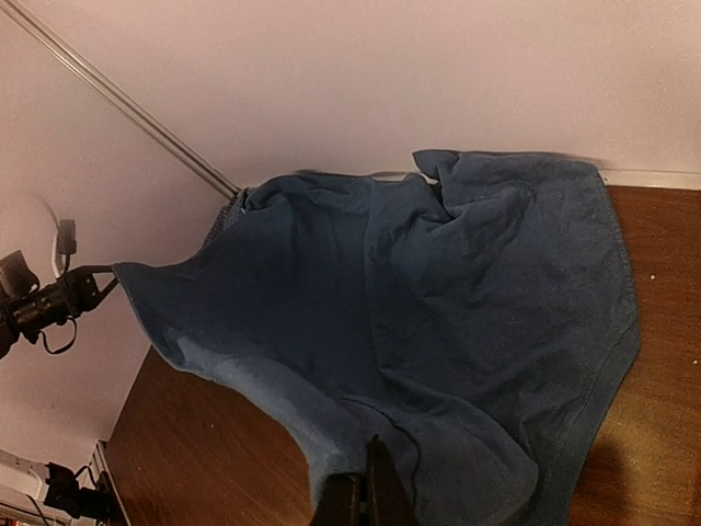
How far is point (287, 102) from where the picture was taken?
Around 49 centimetres.

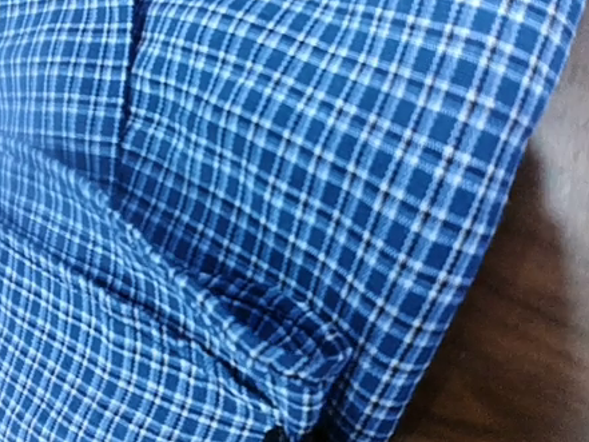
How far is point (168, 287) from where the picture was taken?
Around 9 centimetres.

